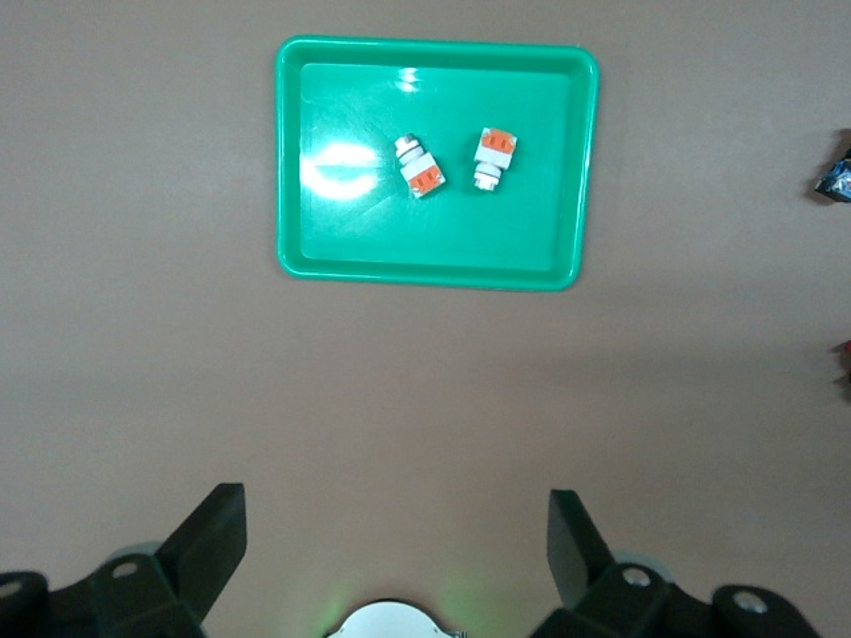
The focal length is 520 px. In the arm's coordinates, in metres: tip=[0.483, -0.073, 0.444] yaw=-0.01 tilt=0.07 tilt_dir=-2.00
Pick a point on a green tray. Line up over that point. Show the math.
Green tray: at (436, 266)
Spot straight below the gripper: (431, 321)
Error right in the picture ≈ 0.007 m
Error up in the picture ≈ 0.064 m
Picture right, in the arm's axes = (cos(yaw), sin(yaw)) = (cos(-0.01), sin(-0.01)) = (1.000, -0.010)
Picture up, in the arm's axes = (-sin(yaw), cos(yaw)) = (0.010, 1.000)
Move = error right × picture right + error up × picture up = 0.007 × (1.000, -0.010) + 0.064 × (0.010, 1.000) = (0.008, 0.064) m
New position = tip + move = (0.483, -0.073) + (0.008, 0.064) = (0.491, -0.009) m
Distance to move = √(0.008² + 0.064²) = 0.064 m
Already lined up (within 0.02 m)? 0.064 ≥ 0.02, so no
